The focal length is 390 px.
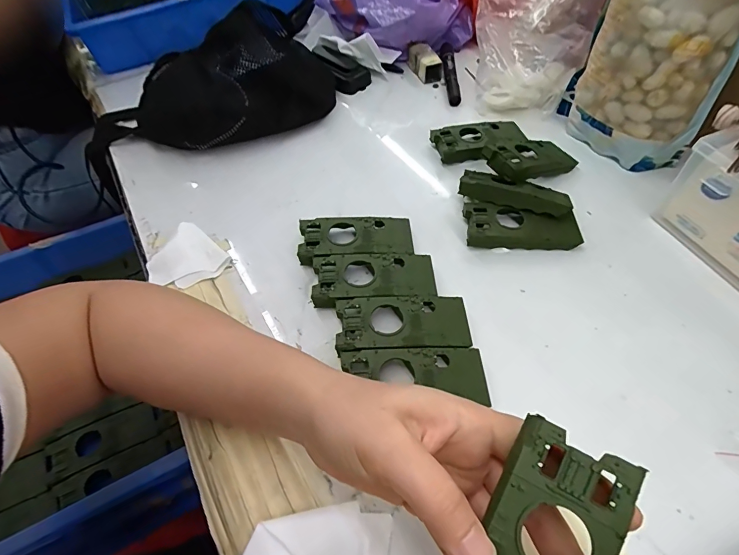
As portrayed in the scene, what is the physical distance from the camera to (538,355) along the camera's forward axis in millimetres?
307

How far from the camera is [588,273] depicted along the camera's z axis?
1.163 feet

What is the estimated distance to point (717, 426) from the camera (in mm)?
272

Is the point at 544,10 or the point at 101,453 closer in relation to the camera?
the point at 101,453

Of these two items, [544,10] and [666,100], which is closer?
[666,100]

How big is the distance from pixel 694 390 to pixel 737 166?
0.170 m

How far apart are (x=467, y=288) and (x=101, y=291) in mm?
286

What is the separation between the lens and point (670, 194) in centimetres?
36.3

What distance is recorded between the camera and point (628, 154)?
0.421 m

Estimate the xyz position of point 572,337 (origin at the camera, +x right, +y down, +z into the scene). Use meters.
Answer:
(0.164, 0.048, 0.318)

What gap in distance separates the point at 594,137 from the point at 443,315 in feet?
0.966

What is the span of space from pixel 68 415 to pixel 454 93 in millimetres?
516

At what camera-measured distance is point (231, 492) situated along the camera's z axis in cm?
25.5

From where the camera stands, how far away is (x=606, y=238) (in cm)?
37.7

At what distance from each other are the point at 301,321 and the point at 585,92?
0.388 m

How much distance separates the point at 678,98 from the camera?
37.1cm

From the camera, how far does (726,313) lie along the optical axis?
1.062ft

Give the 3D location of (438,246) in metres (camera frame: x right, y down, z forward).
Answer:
(0.065, -0.029, 0.370)

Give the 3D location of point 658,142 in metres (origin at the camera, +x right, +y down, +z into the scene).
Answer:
(0.293, -0.136, 0.401)

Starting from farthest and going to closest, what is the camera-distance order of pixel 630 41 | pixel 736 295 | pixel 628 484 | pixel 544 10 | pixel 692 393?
pixel 544 10 > pixel 630 41 > pixel 736 295 > pixel 692 393 > pixel 628 484

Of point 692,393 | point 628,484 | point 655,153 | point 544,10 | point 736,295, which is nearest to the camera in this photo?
point 628,484

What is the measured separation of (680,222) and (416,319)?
0.882ft
